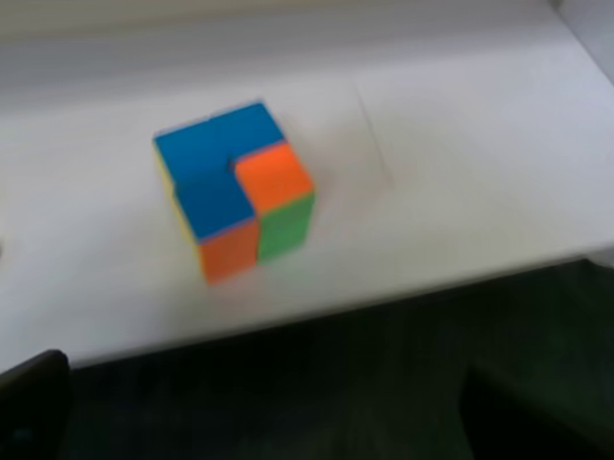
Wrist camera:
Measure how far point x=609, y=67 and the multicoloured cube at x=236, y=185 are from each other. Answer: 284 millimeters.
How far away does the multicoloured cube at x=236, y=185 sit from the point where this was shot? Answer: 167 millimeters.
Quick one: depth of point x=238, y=442? Answer: 246 millimeters.
Estimate the camera's range to point x=175, y=354. Answer: 263 millimeters.
